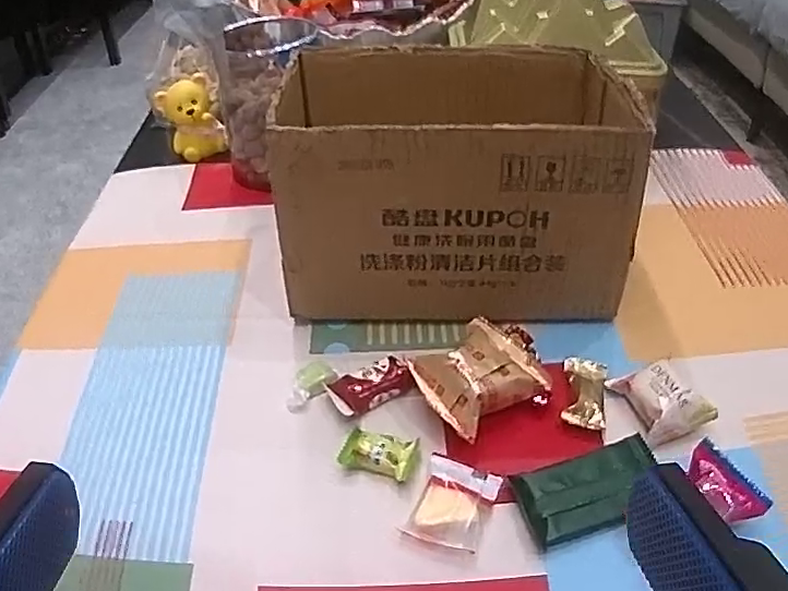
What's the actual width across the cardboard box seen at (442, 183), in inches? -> Something like 8.9 in.
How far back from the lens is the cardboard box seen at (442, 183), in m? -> Looks like 0.390 m.
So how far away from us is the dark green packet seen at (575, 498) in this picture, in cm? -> Its depth is about 33.9 cm.
